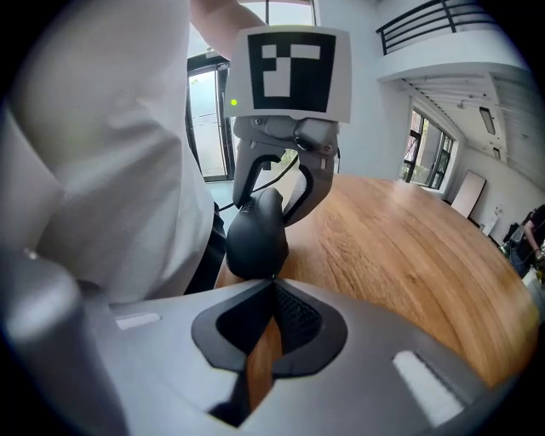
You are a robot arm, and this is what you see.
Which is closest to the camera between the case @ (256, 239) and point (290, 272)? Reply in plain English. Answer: The case @ (256, 239), I think.
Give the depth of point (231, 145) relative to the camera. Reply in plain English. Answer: It's 224.0 centimetres away.
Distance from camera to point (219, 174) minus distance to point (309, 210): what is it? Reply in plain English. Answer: 240.6 centimetres behind.
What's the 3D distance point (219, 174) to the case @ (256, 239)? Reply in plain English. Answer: Roughly 286.1 centimetres.
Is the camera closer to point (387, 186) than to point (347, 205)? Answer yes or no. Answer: No
